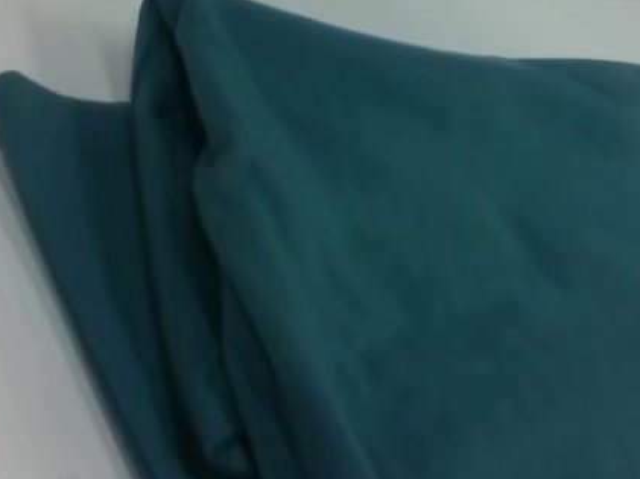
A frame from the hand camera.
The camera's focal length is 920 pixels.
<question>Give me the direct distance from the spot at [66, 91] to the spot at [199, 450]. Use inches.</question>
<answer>5.5 inches</answer>
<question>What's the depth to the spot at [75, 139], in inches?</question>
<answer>11.1 inches</answer>
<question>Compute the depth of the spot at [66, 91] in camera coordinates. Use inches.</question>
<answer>12.0 inches</answer>
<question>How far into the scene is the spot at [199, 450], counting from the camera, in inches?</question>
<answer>9.0 inches</answer>
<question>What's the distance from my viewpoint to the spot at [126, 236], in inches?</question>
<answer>10.4 inches</answer>
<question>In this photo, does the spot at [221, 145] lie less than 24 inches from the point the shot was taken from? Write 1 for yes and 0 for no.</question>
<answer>1</answer>
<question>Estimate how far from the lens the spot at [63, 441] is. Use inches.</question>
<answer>8.6 inches</answer>
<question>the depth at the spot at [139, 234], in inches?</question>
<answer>10.5 inches</answer>
